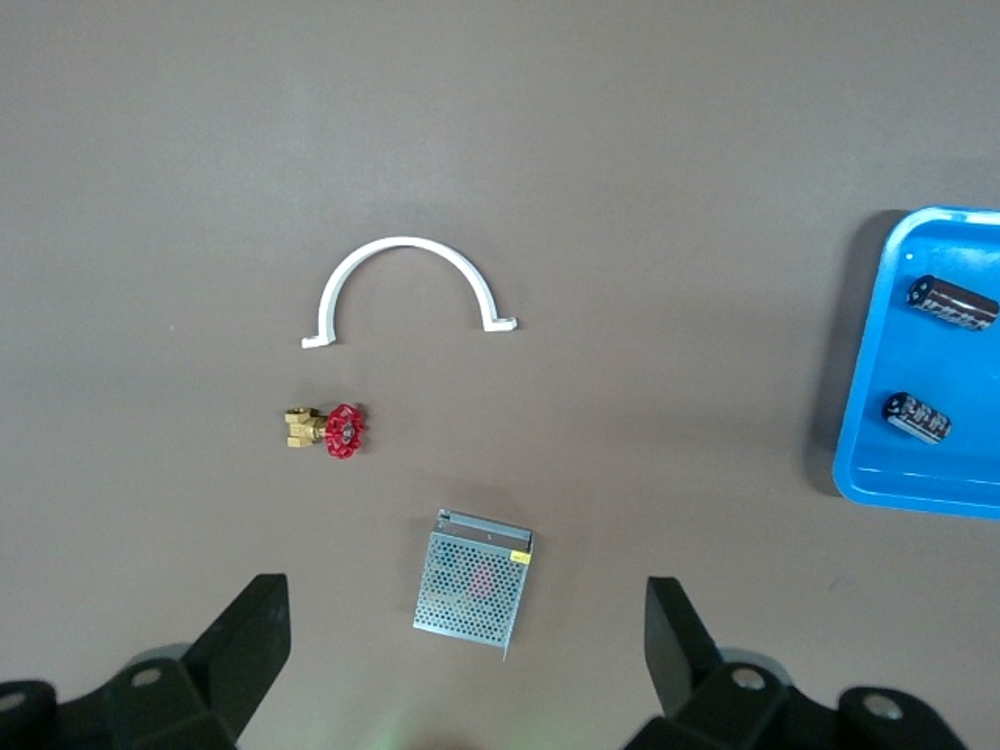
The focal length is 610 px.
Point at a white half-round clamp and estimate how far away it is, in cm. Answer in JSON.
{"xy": [328, 303], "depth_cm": 55.4}
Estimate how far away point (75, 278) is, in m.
0.592
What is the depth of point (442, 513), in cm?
61.1
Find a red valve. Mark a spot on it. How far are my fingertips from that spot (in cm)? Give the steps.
Where the fingertips would meet: at (466, 610), depth: about 16.4 cm
Red valve: at (346, 425), depth: about 56.9 cm
Ahead = object depth - fingertip depth = 56.9 - 16.4 = 40.5 cm
Right of the fingertips: about -13.9 cm
Down from the fingertips: about -2.1 cm
Distance = sqrt(ahead^2 + right^2 + down^2) = sqrt(40.5^2 + (-13.9)^2 + (-2.1)^2) = 42.9 cm
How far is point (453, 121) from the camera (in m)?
0.531
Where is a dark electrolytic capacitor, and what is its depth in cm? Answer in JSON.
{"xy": [903, 413], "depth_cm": 52.6}
